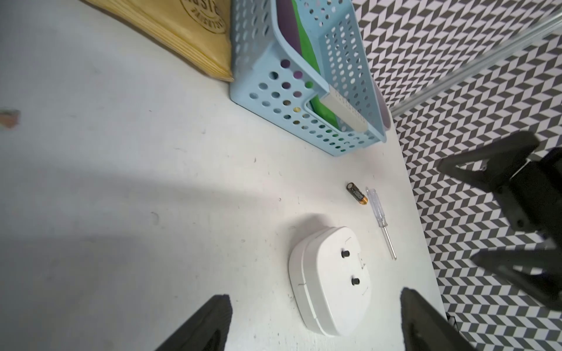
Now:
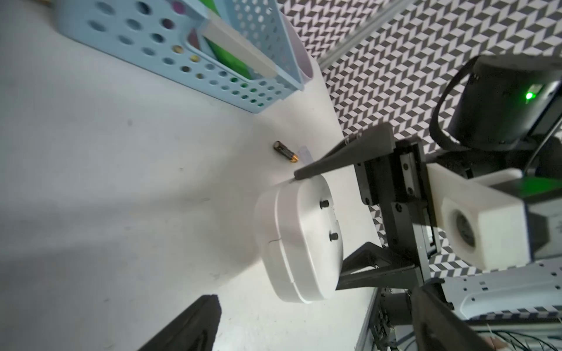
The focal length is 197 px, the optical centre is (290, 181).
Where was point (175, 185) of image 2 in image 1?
[275, 211]
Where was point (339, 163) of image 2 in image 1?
moved
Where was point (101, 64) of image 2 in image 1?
[246, 118]
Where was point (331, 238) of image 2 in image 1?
moved
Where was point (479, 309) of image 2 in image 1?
out of view
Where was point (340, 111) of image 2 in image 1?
[413, 159]
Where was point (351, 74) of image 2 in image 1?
[429, 124]
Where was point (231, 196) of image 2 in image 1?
[311, 228]
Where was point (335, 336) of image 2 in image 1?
out of view
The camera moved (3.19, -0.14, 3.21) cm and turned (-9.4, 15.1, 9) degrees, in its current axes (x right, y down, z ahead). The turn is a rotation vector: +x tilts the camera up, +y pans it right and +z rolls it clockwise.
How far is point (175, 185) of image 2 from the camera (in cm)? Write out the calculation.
Same point in image 1: (275, 211)
Lens distortion: small
Corrected for the turn = (275, 211) rotated by (9.4, -15.1, -9) degrees = (224, 185)
Parallax in x = 224 − 175 = 49 px
Pixels from centre = 224 − 290 = -66 px
Depth = (focal length × move right − pixels from centre × move ahead) / parallax = (197 × 3.19 − (-66) × 3.21) / 49 = (628.43 − (-211.86)) / 49 = 840.29 / 49 = 17.1 cm
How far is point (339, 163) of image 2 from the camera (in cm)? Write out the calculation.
Same point in image 1: it moved, so can't triangulate
Depth by eye ≈ 15.5 cm
